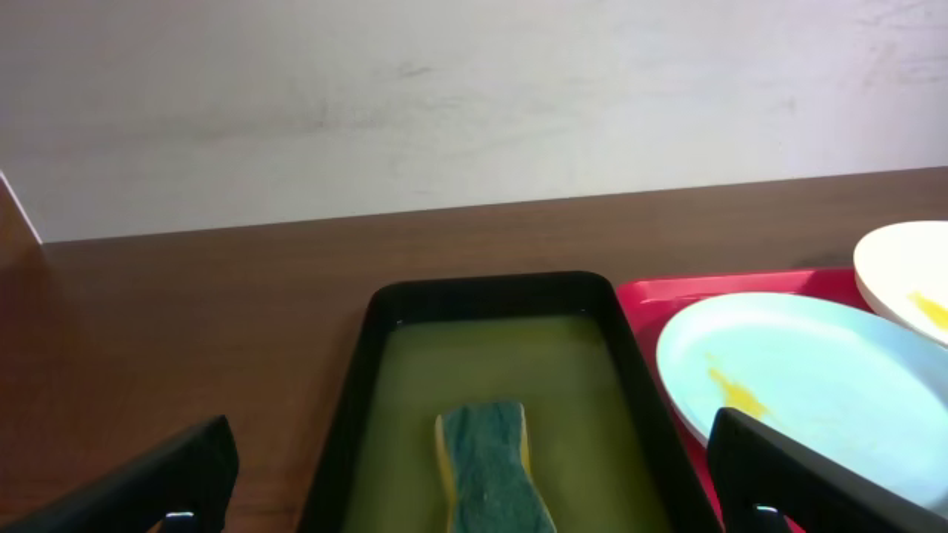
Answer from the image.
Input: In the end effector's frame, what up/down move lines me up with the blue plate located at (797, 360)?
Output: For the arm to point straight at the blue plate located at (797, 360), its up/down shift in the gripper frame is 5.3 inches down.
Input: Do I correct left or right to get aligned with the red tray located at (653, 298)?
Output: For alignment with the red tray located at (653, 298), the direction of travel is right.
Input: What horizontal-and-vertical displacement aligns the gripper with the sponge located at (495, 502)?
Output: You point straight at the sponge located at (495, 502) after moving 0.4 inches right and 5.2 inches down.
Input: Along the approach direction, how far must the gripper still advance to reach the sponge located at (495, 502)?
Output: Along where the gripper points, the separation between its tips and the sponge located at (495, 502) is 3.5 inches.
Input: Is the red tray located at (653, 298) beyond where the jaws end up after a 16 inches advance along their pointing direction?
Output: no
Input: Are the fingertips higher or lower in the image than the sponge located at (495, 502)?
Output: In the image, the fingertips appear higher than the sponge located at (495, 502).
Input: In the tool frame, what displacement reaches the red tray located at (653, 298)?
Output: Using the gripper's own axes, the move from the fingertips to the red tray located at (653, 298) is 6.0 inches right, 5.2 inches down and 11.3 inches forward.
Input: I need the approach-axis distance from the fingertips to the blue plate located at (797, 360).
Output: The fingertips would come level with the blue plate located at (797, 360) after a forward move of 8.0 inches.
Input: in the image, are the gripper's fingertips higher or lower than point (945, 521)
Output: In the image, the gripper's fingertips appear higher than point (945, 521).
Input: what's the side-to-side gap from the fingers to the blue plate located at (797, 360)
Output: Seen from the wrist camera, the blue plate located at (797, 360) is offset from the fingertips by 8.9 inches right.
